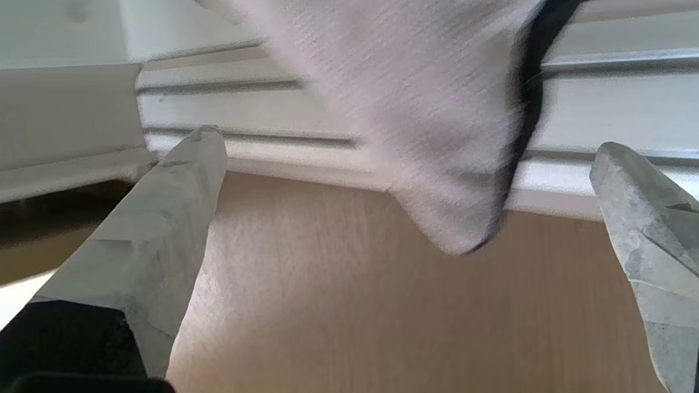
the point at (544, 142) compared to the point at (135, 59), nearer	the point at (544, 142)
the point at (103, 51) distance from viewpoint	45.3 centimetres
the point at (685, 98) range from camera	18.7 centimetres
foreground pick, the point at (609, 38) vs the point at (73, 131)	the point at (609, 38)
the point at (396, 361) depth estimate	44.5 centimetres
